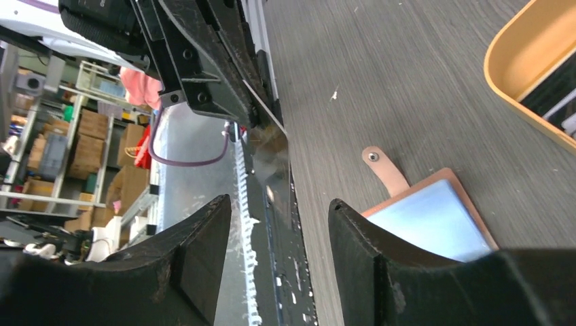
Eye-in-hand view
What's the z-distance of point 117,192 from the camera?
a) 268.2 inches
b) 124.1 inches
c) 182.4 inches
b)
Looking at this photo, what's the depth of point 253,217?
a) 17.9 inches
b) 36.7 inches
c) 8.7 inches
a)
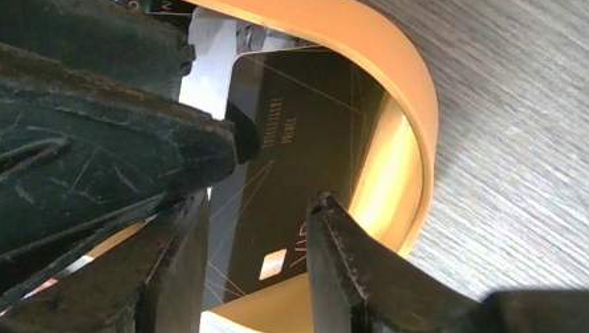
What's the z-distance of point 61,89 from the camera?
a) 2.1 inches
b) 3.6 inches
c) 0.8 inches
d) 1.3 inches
b)
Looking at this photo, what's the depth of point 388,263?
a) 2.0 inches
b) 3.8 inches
b)
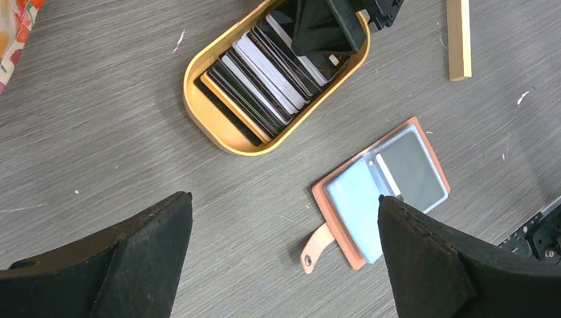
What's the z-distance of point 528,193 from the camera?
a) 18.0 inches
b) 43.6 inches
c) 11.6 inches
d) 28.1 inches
a)
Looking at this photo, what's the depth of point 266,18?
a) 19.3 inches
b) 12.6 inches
b)
